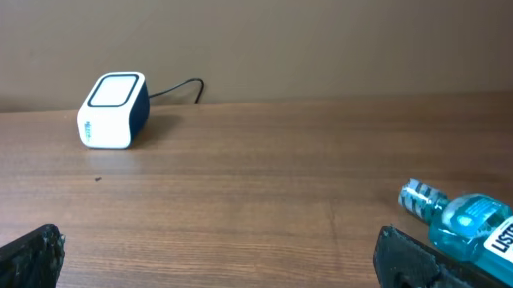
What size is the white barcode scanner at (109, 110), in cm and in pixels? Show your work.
Real span ≈ 11.0 cm
Edge pixels: (79, 110), (149, 110)
Apparent span = 149 − 79 = 70 px
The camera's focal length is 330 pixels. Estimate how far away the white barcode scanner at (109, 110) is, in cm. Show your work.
Distance = focal length × real span ÷ apparent span = 330 × 11.0 ÷ 70 = 51.9 cm
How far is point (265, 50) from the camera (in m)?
0.583
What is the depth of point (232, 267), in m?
0.298
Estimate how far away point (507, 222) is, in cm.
26.1
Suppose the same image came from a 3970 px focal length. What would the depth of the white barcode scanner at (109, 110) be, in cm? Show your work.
Distance = focal length × real span ÷ apparent span = 3970 × 11.0 ÷ 70 = 623.9 cm
